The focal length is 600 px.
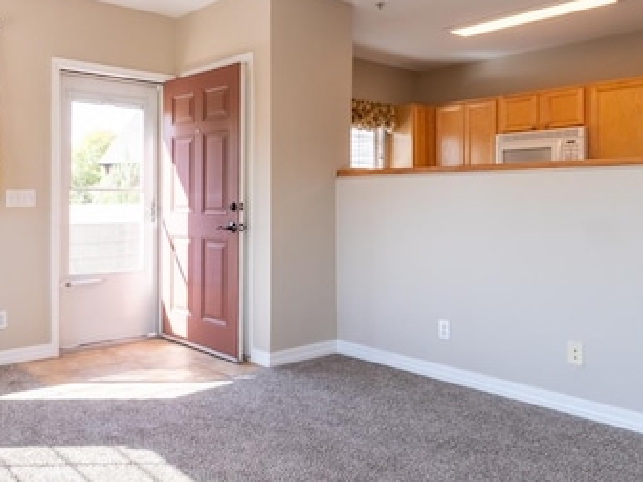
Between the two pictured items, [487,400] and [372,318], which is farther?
[372,318]

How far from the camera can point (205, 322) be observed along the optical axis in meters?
4.38

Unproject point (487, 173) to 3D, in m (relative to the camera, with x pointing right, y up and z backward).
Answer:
(0.96, 0.42, -3.83)

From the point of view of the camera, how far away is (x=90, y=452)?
2.62m

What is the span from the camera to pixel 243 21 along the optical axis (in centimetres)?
414

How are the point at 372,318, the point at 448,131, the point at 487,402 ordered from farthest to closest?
the point at 448,131 > the point at 372,318 > the point at 487,402

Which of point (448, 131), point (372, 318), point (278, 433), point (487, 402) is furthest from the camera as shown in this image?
point (448, 131)

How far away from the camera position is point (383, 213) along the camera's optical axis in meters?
4.30

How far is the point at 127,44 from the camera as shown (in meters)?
4.34

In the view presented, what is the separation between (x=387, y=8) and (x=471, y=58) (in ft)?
7.02

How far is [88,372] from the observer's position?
3.77 metres

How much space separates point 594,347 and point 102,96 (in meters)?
3.59

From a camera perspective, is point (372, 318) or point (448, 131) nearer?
point (372, 318)

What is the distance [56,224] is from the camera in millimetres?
3988

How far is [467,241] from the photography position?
393 centimetres

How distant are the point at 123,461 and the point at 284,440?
76cm

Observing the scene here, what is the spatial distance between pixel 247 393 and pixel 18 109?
7.85 feet

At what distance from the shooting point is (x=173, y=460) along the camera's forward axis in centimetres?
261

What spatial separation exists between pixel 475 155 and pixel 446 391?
3251mm

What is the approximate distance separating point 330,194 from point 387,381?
138 centimetres

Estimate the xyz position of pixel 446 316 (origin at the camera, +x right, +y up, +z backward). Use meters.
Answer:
(0.76, -0.47, -4.05)

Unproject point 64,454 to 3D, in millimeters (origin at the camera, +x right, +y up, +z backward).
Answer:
(-1150, -957, -2577)

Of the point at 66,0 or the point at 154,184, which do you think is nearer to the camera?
the point at 66,0
